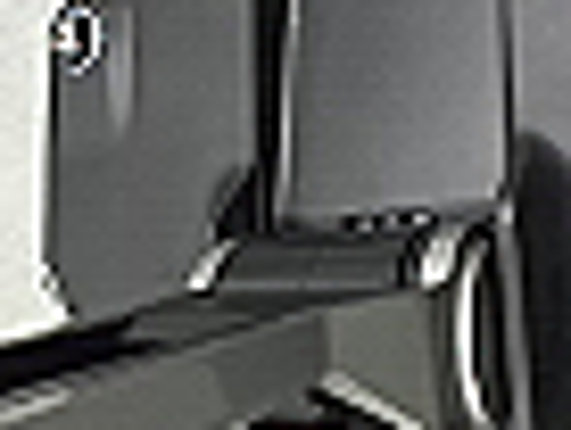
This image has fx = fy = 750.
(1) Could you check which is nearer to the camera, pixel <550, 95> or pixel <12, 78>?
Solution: pixel <550, 95>
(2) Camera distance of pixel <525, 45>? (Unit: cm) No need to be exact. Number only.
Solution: 43
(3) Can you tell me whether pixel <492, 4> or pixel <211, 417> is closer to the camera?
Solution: pixel <211, 417>
